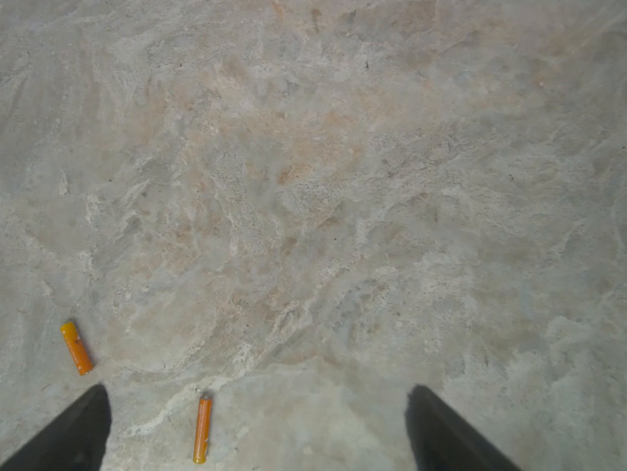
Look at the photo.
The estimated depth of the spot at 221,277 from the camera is 11 inches.
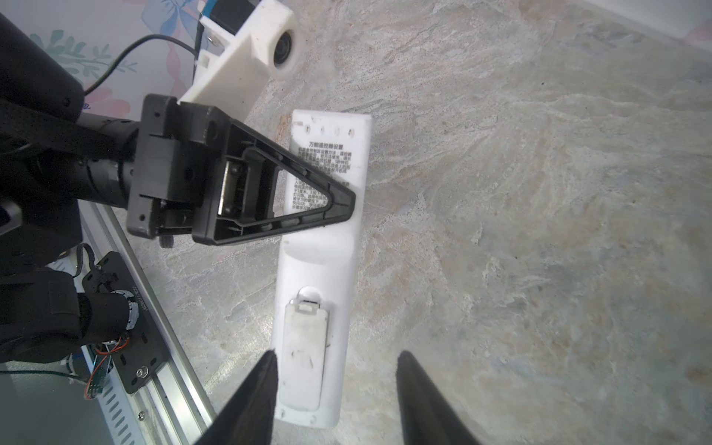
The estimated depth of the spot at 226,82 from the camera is 6 inches.
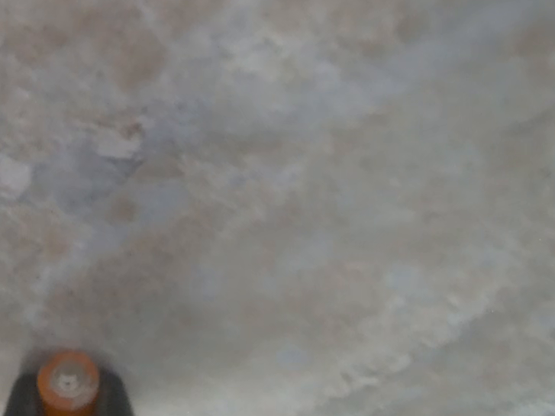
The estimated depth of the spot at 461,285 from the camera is 4 inches.
